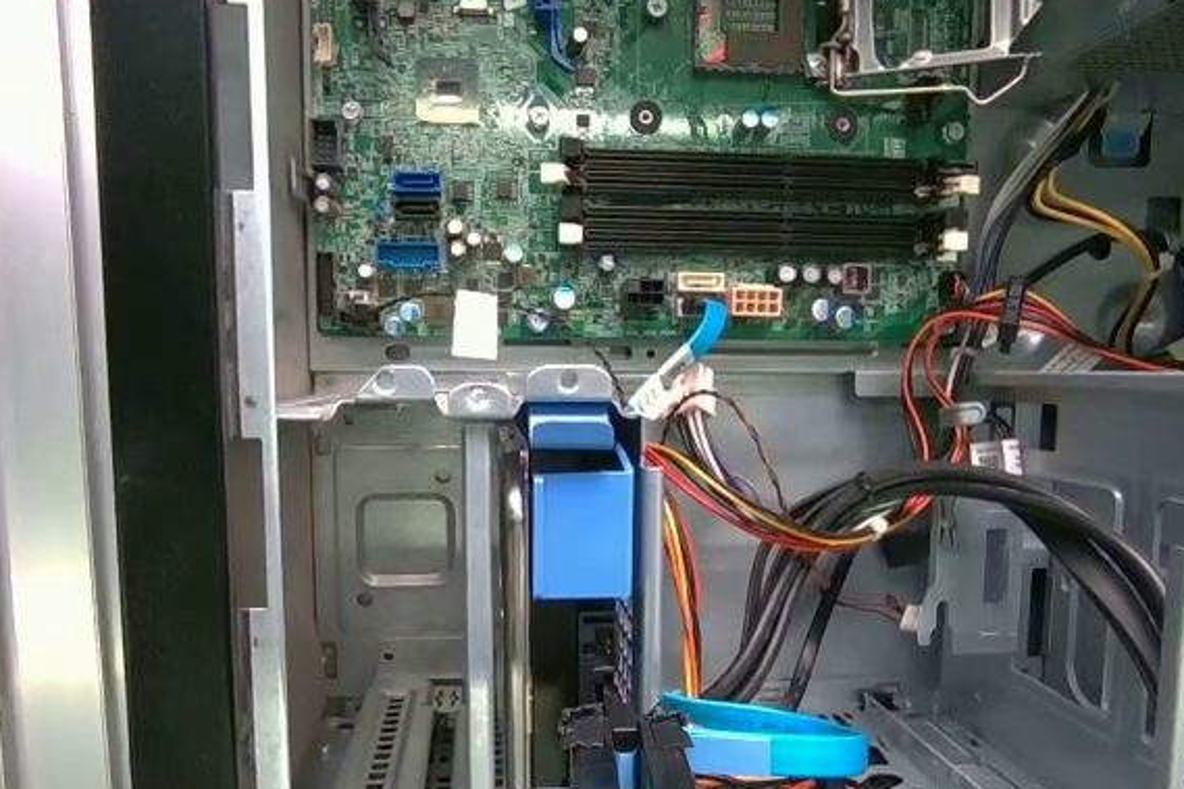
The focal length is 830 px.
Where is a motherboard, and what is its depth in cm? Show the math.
Pixel: (592, 134)
Opposite edges: (311, 141), (966, 141)
Span in pixels = 966 - 311 = 655 px
True span ~ 25.1 cm
Distance from the camera = focal length * true span / span in pixels = 830 * 25.1 / 655 = 31.8 cm
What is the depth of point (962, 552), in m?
0.293
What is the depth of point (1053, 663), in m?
0.342
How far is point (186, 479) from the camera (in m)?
0.149
